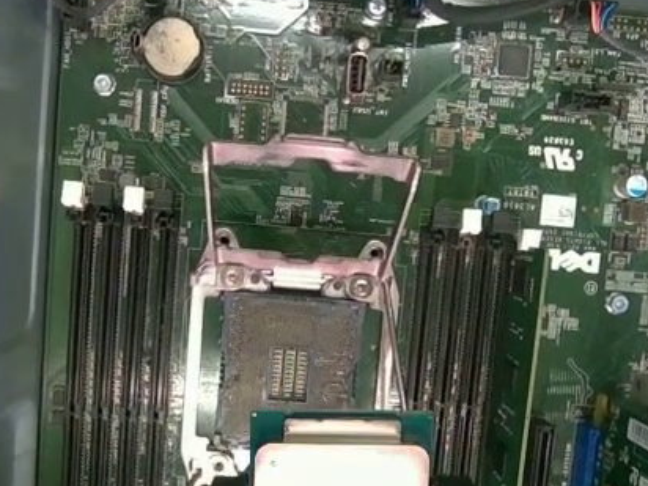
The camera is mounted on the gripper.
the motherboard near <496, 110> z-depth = 0.234 metres
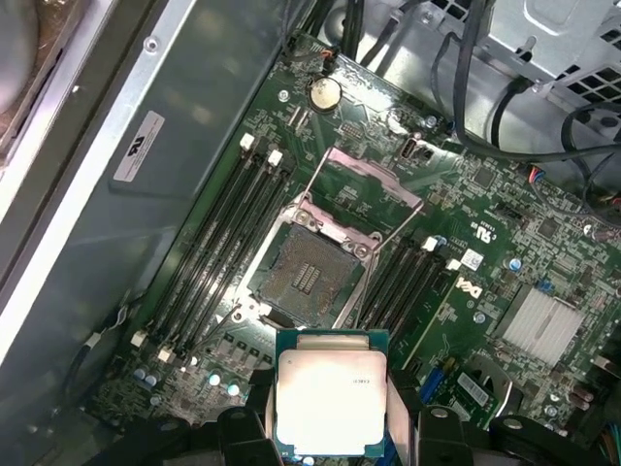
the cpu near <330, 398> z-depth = 0.145 metres
